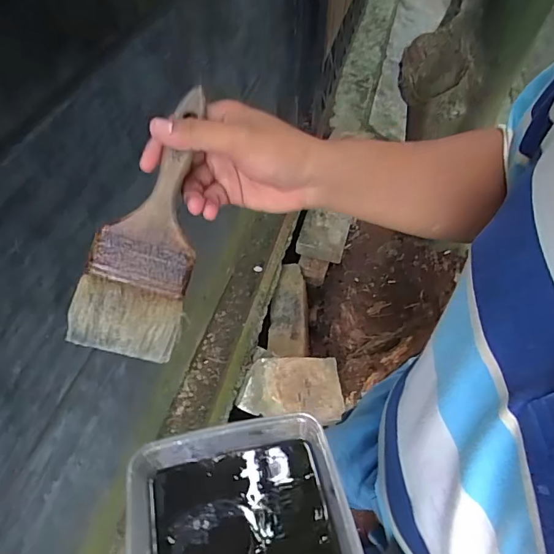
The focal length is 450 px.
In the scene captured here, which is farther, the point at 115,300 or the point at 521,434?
the point at 115,300

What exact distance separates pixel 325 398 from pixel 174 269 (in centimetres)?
114.7

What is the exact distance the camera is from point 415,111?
1.28 metres

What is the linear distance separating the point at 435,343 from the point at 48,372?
26.02 inches

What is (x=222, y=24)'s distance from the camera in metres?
1.22

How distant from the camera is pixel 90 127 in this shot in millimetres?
715

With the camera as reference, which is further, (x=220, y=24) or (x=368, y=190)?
(x=220, y=24)

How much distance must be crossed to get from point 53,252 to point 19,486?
393 millimetres

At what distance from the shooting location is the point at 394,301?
69.13 inches

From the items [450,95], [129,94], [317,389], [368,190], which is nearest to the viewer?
[368,190]

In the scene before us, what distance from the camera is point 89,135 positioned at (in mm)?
720

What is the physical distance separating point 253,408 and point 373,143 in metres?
1.18

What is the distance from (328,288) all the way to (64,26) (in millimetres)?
1535

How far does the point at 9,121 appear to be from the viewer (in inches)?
22.99

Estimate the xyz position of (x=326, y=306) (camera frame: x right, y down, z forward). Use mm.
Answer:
(214, 126, 1954)

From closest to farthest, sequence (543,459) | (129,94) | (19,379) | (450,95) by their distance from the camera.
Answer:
1. (543,459)
2. (19,379)
3. (129,94)
4. (450,95)

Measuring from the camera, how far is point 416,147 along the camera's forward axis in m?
0.41

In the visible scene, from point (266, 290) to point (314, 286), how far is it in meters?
0.45

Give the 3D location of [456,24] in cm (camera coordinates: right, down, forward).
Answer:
(44.5, -62.8, 112.0)

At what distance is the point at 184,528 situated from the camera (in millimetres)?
355

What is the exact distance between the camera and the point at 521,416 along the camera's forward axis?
0.25 meters

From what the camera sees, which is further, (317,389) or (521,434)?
(317,389)

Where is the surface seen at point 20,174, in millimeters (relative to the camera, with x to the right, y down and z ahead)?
(-342, -137, 602)
